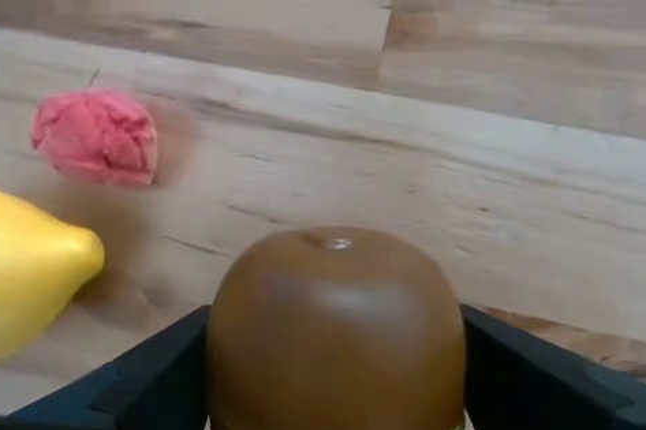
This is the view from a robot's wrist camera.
**The pink berry would end up on which side, left or right, if the picture were turned through 360°?**
Left

**Suppose the pink berry got nudged directly away from the brown kiwi. Would it move to the right or left in the image?**
Left

